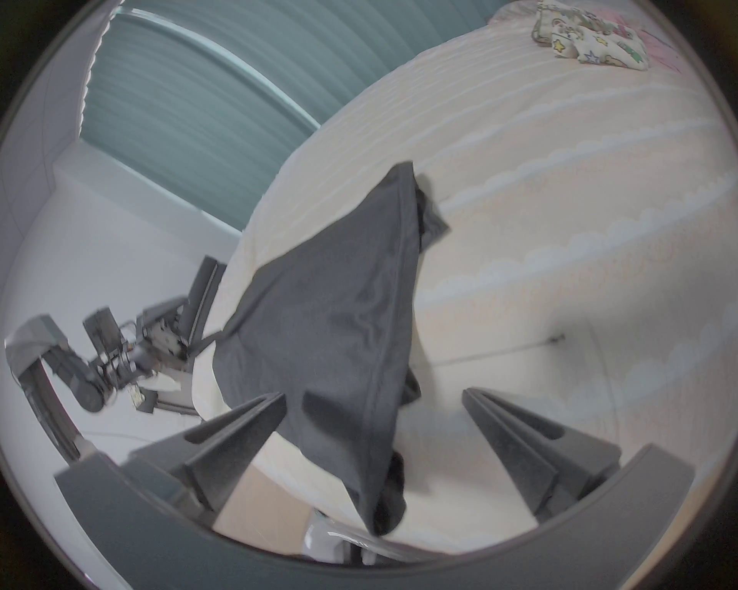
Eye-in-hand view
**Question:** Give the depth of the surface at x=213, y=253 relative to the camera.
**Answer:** 70.4 inches

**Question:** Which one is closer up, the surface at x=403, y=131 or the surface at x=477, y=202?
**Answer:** The surface at x=477, y=202

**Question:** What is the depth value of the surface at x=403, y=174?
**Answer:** 6.1 inches

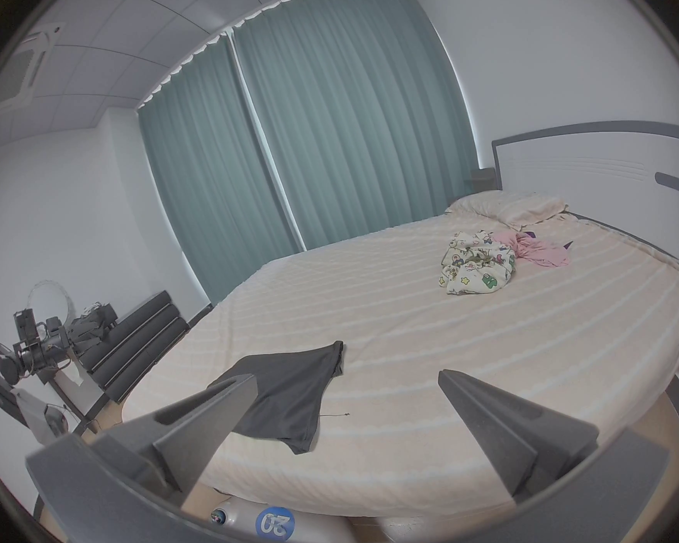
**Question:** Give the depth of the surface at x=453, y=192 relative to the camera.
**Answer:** 63.4 inches

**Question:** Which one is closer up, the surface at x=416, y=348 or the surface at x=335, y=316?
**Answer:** The surface at x=416, y=348

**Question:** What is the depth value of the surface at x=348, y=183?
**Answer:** 65.9 inches

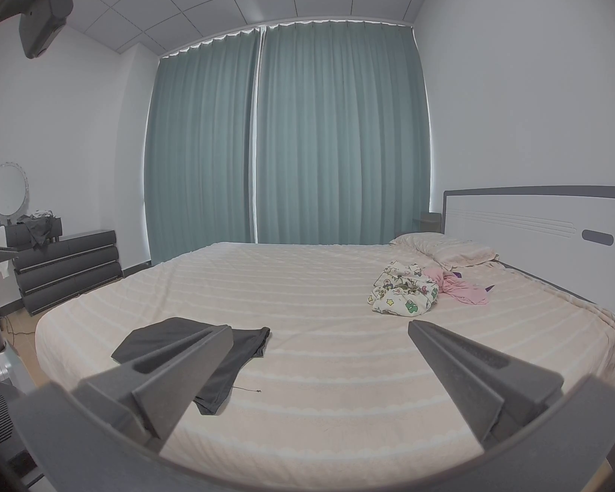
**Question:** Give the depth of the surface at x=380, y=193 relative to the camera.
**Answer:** 69.8 inches

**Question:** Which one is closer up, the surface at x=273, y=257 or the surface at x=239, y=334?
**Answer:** The surface at x=239, y=334

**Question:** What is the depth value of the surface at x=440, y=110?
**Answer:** 50.2 inches

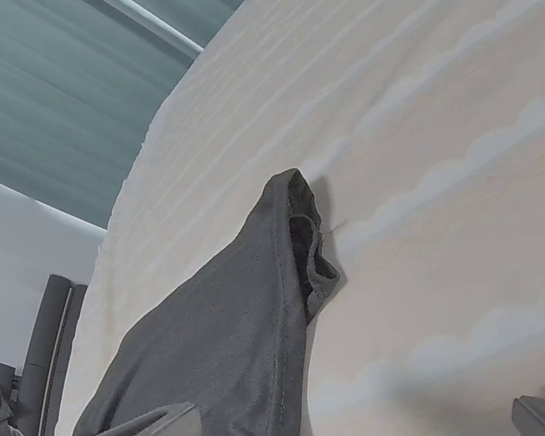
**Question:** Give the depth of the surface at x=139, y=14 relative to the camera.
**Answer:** 56.3 inches

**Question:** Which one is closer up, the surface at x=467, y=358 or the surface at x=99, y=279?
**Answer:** The surface at x=467, y=358

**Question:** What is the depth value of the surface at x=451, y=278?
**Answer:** 4.9 inches

